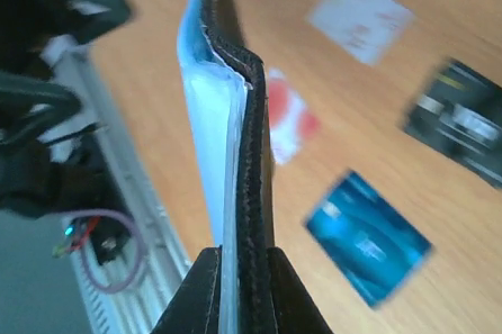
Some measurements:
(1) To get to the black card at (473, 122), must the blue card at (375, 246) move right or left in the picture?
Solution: right
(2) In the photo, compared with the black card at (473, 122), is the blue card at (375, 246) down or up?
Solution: down
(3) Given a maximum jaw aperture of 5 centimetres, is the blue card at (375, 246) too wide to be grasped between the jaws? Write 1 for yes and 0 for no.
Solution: 1
